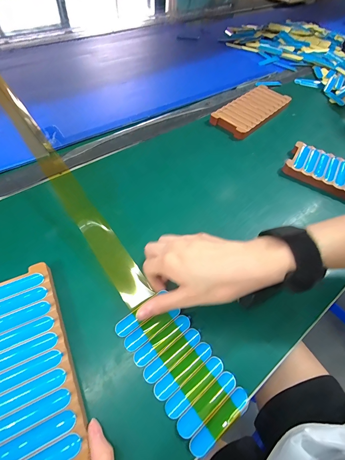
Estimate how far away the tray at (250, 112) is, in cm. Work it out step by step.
Edge pixels: (209, 122), (291, 98)
Actual size ≈ 16.4 cm
Size in pixels = √((291 − 209)² + (122 − 98)²) = 85 px
Focal length ≈ 240 px
Depth = focal length × actual size ÷ size in pixels = 240 × 16.4 ÷ 85 = 46.3 cm
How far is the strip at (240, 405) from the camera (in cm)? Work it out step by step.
Edge pixels: (246, 392), (191, 454)
Actual size ≈ 6.9 cm
Size in pixels = √((246 − 191)² + (454 − 392)²) = 83 px
Depth = focal length × actual size ÷ size in pixels = 240 × 6.9 ÷ 83 = 20.0 cm
